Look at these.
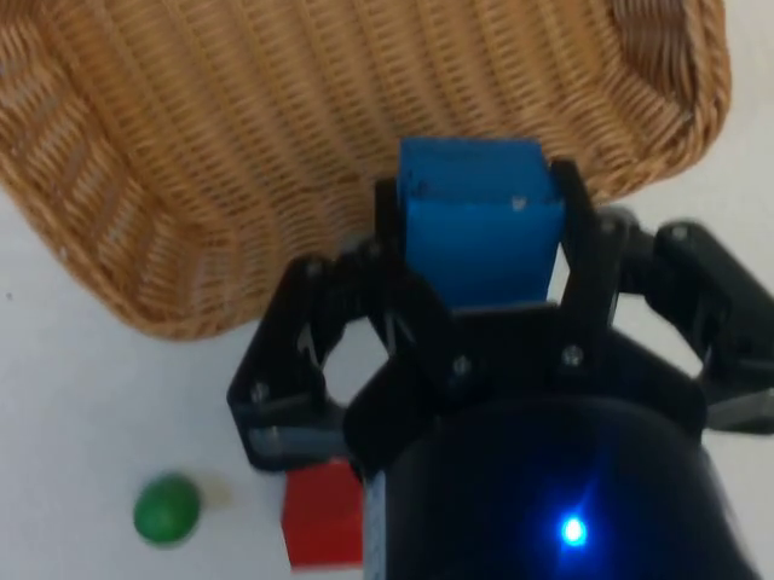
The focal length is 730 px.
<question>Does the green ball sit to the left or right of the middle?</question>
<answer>left</answer>
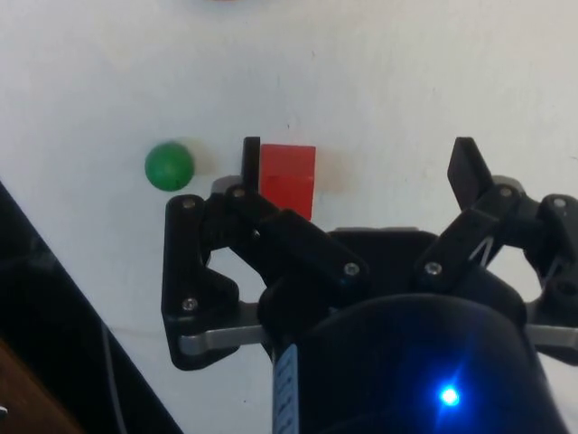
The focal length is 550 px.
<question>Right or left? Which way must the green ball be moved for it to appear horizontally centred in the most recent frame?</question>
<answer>right</answer>
